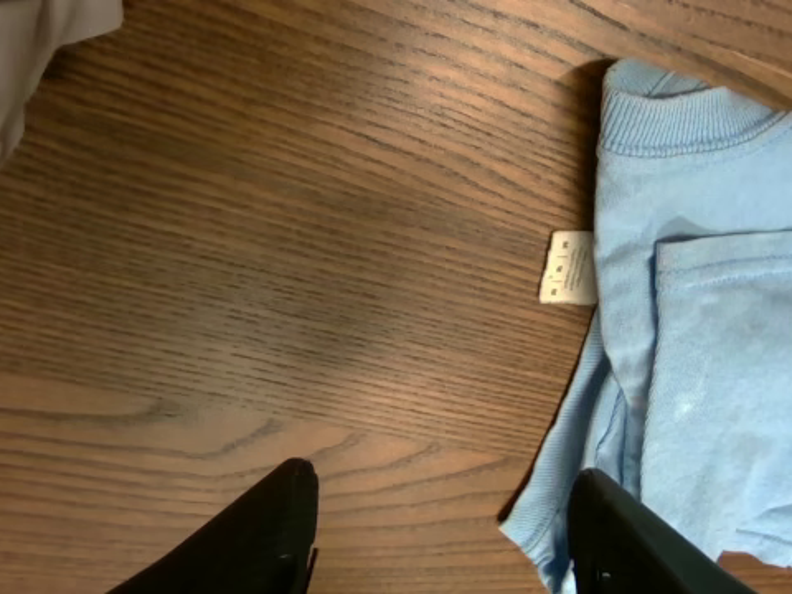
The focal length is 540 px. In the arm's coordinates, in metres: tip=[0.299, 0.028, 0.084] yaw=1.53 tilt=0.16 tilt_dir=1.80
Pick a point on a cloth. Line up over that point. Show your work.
Cloth: at (769, 398)
Where the gripper would land: (403, 286)
Error right in the image ≈ 0.133 m
Error up in the image ≈ -0.043 m
Image right, in the arm's axes = (cos(yaw), sin(yaw)) = (cos(1.53), sin(1.53)) = (0.041, 0.999)
Image up, in the arm's axes = (-sin(yaw), cos(yaw)) = (-0.999, 0.041)
Move = error right * image right + error up * image up = 0.133 * (0.041, 0.999) + (-0.043) * (-0.999, 0.041) = (0.048, 0.131) m
Goal = tip + move = (0.299, 0.028) + (0.048, 0.131) = (0.347, 0.159) m
Distance to move = sqrt(0.048^2 + 0.131^2) = 0.140 m
Already lined up (within 0.02 m)? 0.140 >= 0.02, so no
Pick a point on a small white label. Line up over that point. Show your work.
Small white label: at (568, 281)
Where the gripper would land: (403, 286)
Error right in the image ≈ 0.058 m
Error up in the image ≈ -0.001 m
Image right, in the arm's axes = (cos(yaw), sin(yaw)) = (cos(1.53), sin(1.53)) = (0.041, 0.999)
Image up, in the arm's axes = (-sin(yaw), cos(yaw)) = (-0.999, 0.041)
Move = error right * image right + error up * image up = 0.058 * (0.041, 0.999) + (-0.001) * (-0.999, 0.041) = (0.003, 0.058) m
Goal = tip + move = (0.299, 0.028) + (0.003, 0.058) = (0.302, 0.086) m
Distance to move = sqrt(0.003^2 + 0.058^2) = 0.058 m
Already lined up (within 0.02 m)? 0.058 >= 0.02, so no
